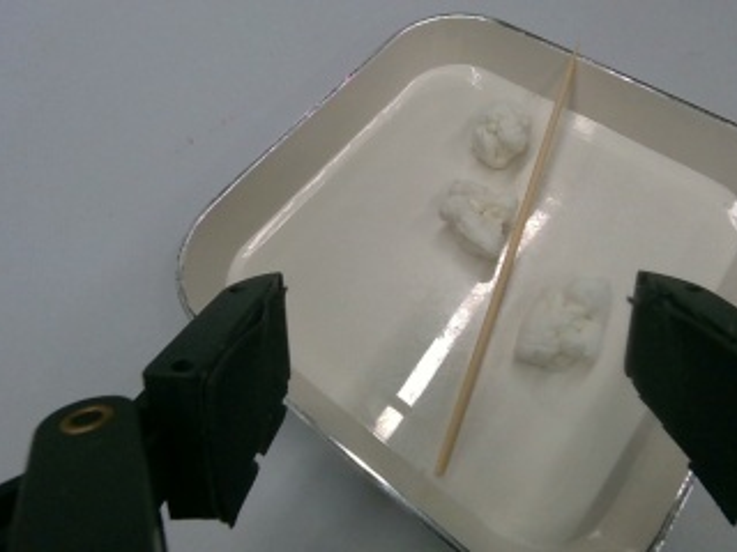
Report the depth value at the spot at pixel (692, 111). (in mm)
153

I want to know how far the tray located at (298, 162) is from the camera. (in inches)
6.9

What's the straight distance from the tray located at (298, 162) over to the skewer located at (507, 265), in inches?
3.1

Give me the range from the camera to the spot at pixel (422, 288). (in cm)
15.7

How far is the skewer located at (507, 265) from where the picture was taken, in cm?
15.6

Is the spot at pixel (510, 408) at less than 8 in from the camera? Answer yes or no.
Yes.

